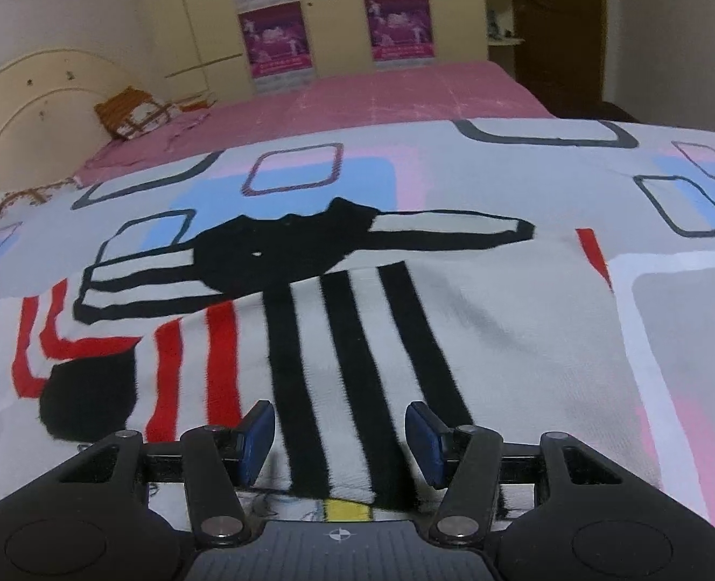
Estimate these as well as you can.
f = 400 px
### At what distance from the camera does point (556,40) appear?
224.7 cm.

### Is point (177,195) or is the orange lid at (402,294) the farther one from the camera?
Not in frame.

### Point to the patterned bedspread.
(691,319)

